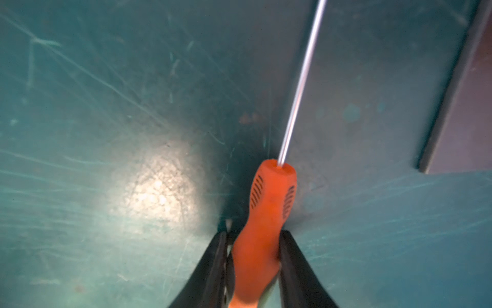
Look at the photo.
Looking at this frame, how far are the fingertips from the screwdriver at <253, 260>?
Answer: 0.024 meters
